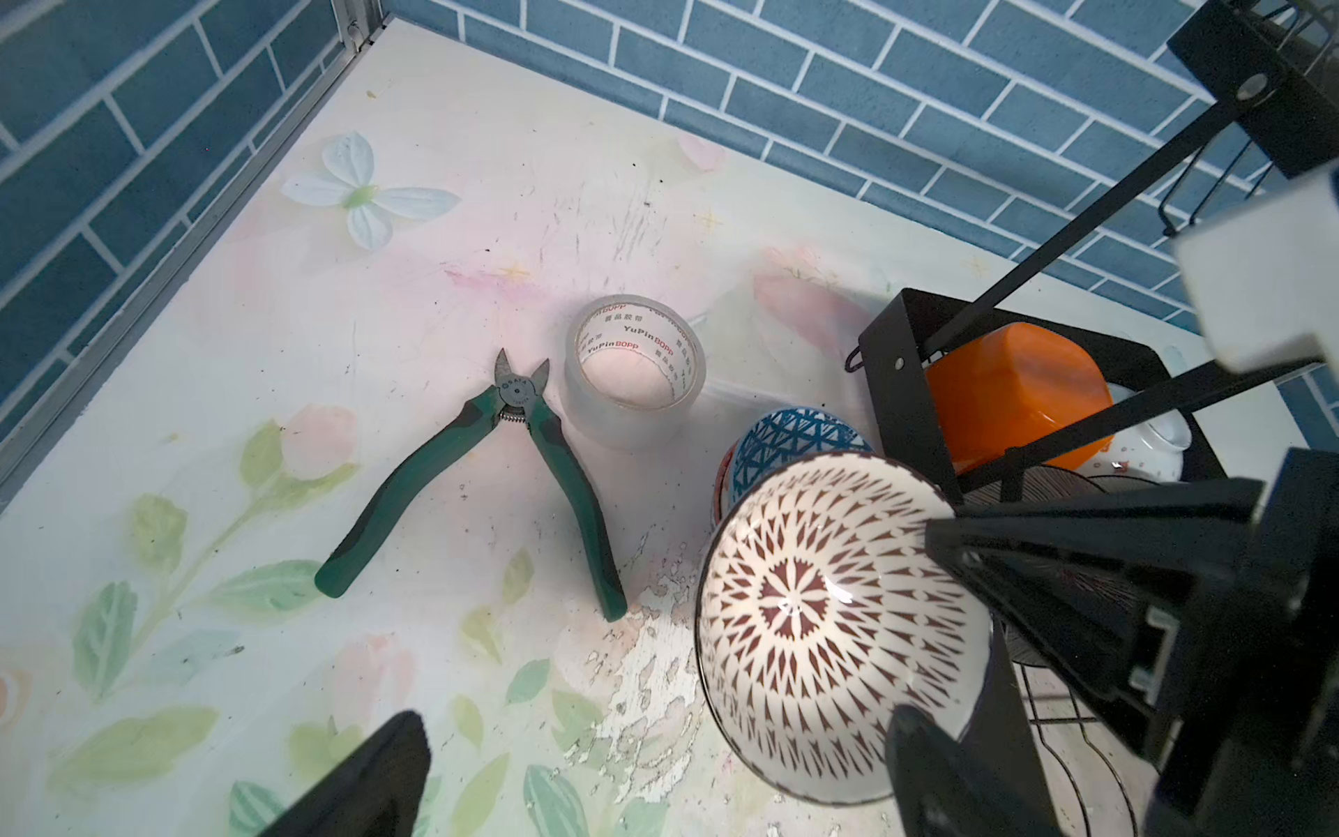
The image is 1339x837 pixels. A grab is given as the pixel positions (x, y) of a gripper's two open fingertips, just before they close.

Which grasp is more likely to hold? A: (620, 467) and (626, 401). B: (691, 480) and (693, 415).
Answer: A

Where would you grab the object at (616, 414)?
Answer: [[552, 349], [595, 366]]

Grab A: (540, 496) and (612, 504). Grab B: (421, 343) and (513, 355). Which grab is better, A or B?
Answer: A

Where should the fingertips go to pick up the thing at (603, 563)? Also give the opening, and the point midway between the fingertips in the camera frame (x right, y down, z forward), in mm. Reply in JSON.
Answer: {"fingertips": [[442, 420], [491, 454]], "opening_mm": 37, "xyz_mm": [-117, -12, 296]}

